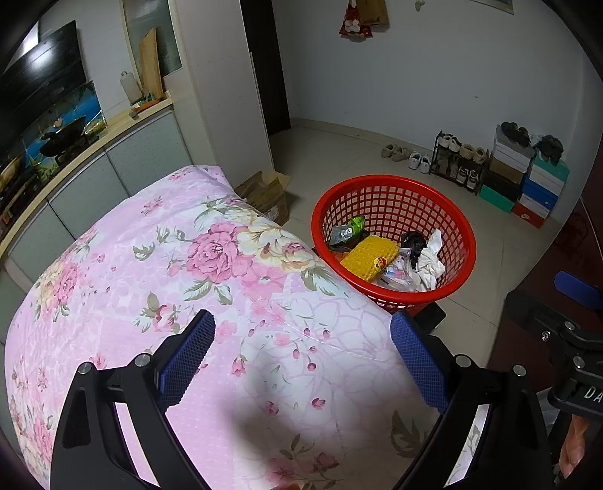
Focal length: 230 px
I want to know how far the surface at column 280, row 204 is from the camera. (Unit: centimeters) 115.7
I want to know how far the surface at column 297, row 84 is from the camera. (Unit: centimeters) 185.0
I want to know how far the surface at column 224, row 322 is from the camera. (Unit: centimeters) 18.0
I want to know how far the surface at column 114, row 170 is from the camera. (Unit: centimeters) 75.8
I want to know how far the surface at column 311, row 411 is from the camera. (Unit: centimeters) 12.8
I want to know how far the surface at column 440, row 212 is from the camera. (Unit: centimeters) 28.6
